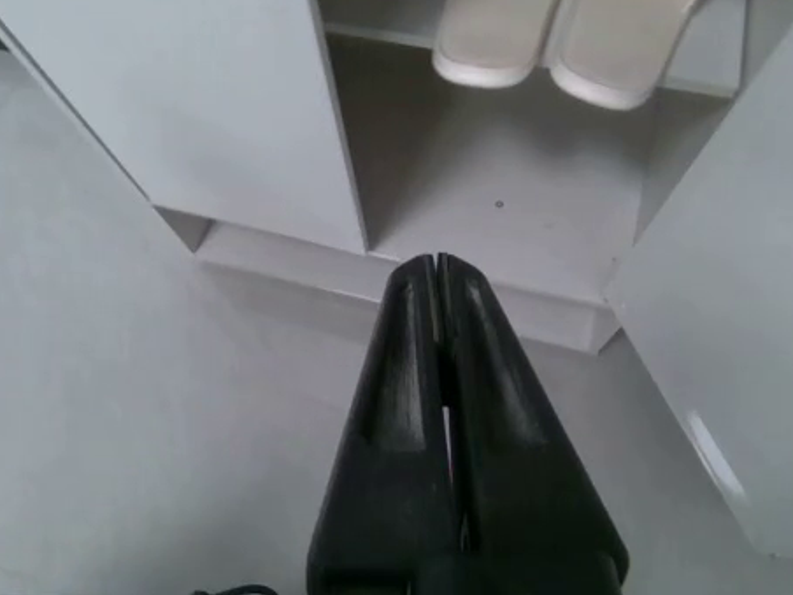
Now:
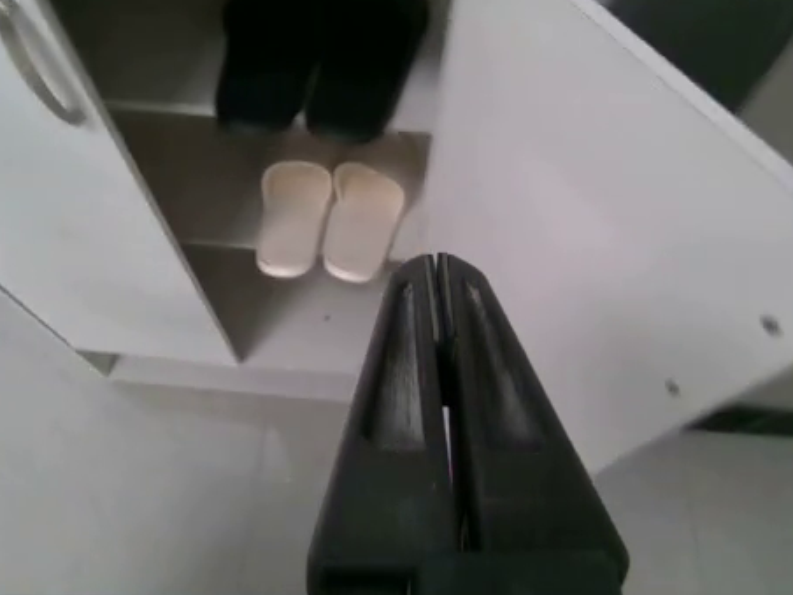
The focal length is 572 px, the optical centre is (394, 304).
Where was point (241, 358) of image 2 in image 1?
[371, 244]
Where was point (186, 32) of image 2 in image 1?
out of view
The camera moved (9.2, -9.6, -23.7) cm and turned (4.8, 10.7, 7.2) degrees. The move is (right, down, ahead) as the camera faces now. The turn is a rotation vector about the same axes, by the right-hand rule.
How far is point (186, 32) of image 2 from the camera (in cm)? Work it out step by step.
Same point in image 1: out of view, so can't triangulate
Estimated depth: about 55.8 cm
